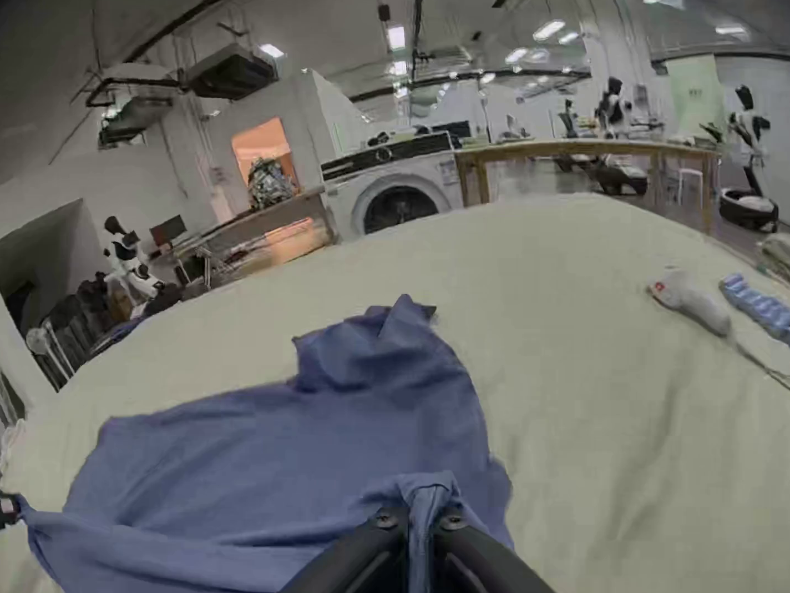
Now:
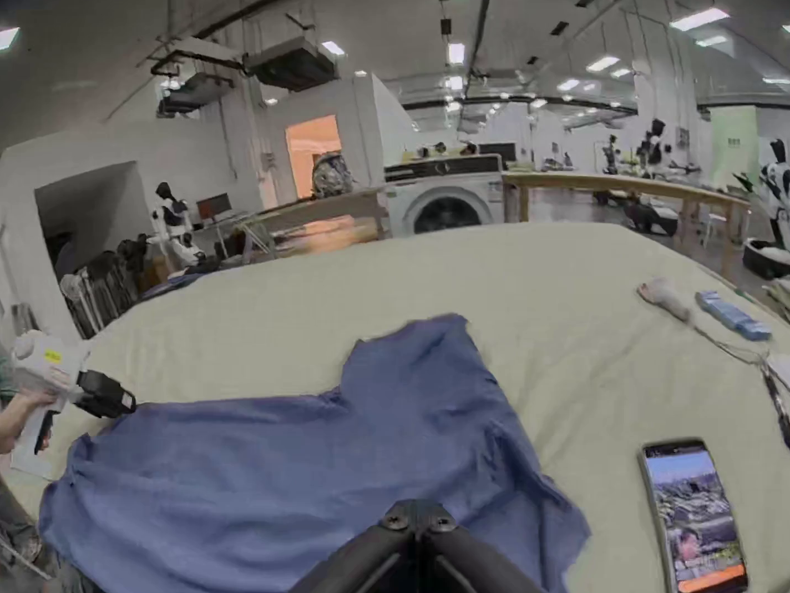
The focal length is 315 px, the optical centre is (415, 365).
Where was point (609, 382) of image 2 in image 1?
[641, 499]
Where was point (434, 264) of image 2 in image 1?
[374, 280]
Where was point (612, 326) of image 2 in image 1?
[632, 367]
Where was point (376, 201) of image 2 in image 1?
[321, 202]
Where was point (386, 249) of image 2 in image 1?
[323, 263]
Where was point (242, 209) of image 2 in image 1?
[196, 229]
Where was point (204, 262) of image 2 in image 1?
[164, 291]
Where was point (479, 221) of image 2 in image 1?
[435, 208]
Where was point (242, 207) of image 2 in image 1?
[197, 227]
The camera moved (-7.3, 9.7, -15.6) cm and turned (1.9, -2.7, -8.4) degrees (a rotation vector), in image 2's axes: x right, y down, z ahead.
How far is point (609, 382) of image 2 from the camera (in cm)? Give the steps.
Same point in image 1: (641, 499)
Lens distortion: too large to triangulate
Depth: about 30.8 cm
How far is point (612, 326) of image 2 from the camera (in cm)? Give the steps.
Same point in image 1: (632, 367)
Lens distortion: too large to triangulate
Depth: about 39.7 cm
